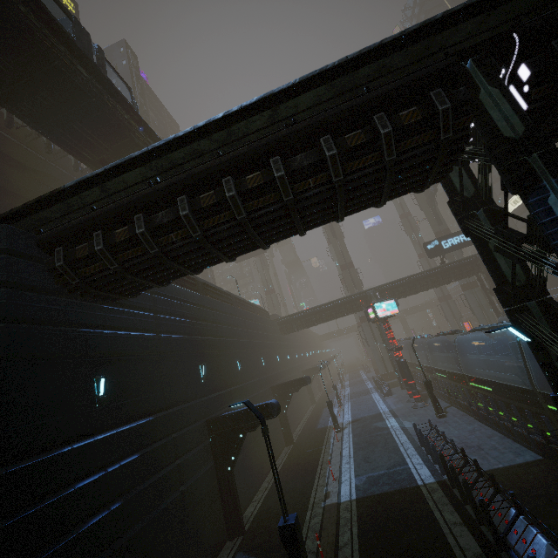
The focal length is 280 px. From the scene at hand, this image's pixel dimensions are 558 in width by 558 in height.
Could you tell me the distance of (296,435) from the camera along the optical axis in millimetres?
26172

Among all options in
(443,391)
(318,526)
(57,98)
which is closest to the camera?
(318,526)

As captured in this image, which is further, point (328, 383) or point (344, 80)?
point (328, 383)

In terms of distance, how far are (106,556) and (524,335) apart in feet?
39.7

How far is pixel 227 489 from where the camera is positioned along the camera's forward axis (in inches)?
500

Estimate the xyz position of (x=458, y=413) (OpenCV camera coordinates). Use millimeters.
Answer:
(12352, 9287, 19234)

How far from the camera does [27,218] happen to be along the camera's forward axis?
786cm

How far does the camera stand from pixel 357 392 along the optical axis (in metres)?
39.3

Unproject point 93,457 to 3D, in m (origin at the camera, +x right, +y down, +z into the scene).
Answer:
(-5.13, 4.93, 7.72)

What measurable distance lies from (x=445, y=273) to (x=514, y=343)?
2105 cm

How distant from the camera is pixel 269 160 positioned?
24.0 ft

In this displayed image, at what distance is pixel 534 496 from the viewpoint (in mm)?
9344

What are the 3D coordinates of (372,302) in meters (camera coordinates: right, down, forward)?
(8.81, 2.25, 26.22)

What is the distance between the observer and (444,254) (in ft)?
104

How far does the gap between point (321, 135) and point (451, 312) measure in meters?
54.0

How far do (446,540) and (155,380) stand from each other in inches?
444

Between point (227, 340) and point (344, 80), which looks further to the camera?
point (227, 340)

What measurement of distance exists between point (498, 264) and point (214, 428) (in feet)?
43.3

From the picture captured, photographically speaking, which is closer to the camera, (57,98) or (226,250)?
(226,250)

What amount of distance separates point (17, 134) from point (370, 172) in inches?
1161

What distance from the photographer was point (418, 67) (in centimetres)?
686

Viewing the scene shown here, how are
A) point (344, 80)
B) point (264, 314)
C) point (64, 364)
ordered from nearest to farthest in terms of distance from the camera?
point (344, 80), point (64, 364), point (264, 314)

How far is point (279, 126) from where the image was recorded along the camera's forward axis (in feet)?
24.2
